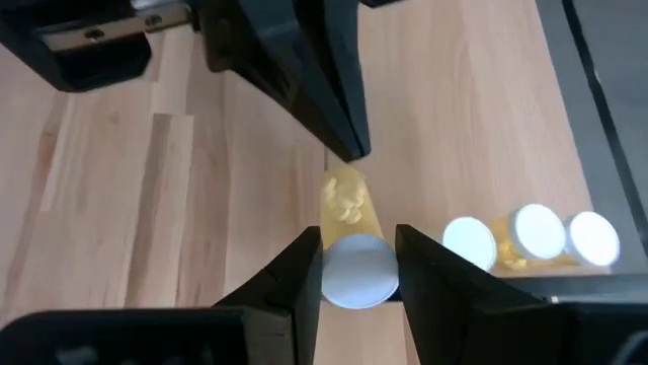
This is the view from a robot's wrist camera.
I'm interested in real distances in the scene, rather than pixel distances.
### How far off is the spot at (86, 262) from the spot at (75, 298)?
3.2 cm

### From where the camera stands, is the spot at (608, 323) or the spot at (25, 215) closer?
the spot at (608, 323)

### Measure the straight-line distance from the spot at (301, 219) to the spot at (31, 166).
26.9 cm

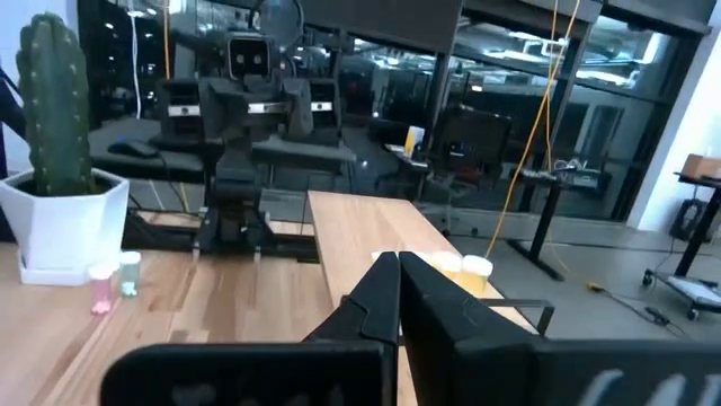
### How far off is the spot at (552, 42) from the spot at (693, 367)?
447.5 cm

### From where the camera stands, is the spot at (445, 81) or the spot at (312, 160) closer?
the spot at (312, 160)

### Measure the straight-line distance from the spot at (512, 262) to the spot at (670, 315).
112.3 cm

